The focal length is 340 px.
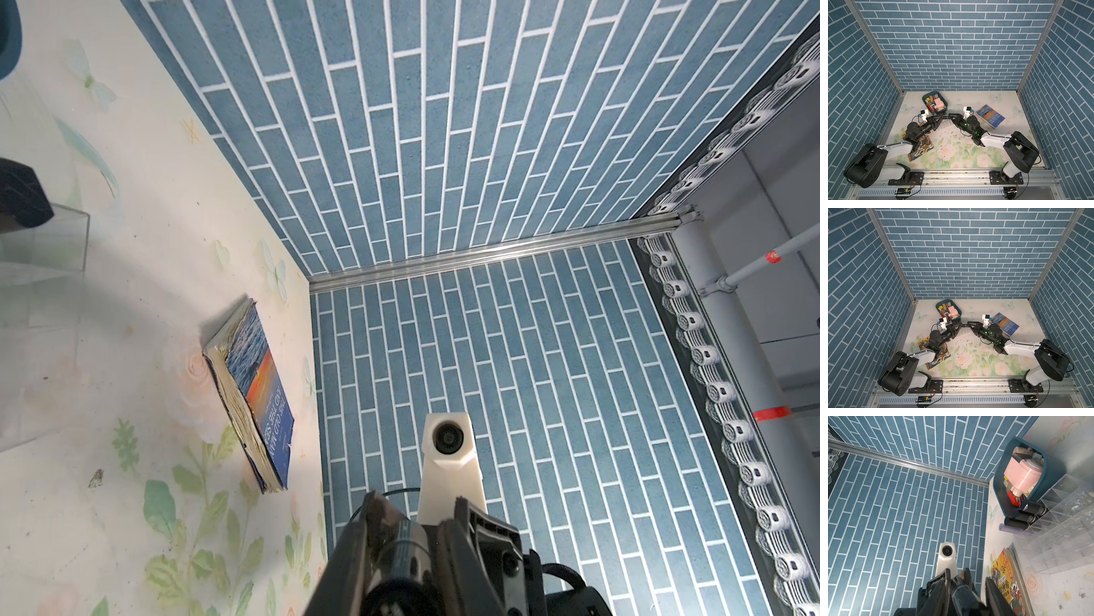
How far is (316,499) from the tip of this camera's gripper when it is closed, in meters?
0.668

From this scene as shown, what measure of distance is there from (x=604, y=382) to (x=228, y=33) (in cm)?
87.5

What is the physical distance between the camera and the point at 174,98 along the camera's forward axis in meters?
0.398

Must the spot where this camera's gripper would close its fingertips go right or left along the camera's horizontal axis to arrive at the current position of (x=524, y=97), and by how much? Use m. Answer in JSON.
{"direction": "right", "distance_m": 0.169}

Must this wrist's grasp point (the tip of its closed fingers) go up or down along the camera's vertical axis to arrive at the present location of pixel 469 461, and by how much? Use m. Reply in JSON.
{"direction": "down", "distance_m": 0.031}

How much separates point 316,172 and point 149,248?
322 millimetres

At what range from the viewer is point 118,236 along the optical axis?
27.6 centimetres

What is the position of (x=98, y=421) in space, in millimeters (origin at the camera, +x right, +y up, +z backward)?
(-214, -73, -227)

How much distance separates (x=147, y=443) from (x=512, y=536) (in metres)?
0.279

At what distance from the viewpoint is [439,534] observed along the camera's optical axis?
0.083m

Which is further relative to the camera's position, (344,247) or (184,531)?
(344,247)

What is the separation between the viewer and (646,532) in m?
0.694

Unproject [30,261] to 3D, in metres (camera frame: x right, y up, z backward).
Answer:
(-0.228, 0.027, -0.203)

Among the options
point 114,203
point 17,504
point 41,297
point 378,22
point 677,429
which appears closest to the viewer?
point 17,504

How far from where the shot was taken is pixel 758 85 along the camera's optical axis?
2.000 feet

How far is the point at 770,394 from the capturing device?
803 millimetres

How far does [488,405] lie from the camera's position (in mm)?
775

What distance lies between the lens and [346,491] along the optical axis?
0.727 m

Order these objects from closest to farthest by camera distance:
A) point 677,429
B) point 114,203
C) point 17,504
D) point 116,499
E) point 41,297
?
point 17,504 → point 41,297 → point 116,499 → point 114,203 → point 677,429

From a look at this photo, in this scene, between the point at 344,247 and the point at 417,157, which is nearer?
the point at 417,157

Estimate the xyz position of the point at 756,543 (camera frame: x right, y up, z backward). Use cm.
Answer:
(70.0, -44.3, -68.2)

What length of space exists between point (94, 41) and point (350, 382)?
0.635 m

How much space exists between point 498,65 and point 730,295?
85.4 cm

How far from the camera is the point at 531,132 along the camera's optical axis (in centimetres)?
58.7

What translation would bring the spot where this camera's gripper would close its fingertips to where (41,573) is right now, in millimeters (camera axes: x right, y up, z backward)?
(-201, -80, -83)

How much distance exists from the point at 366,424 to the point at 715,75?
843 mm

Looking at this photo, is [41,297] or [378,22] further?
[378,22]
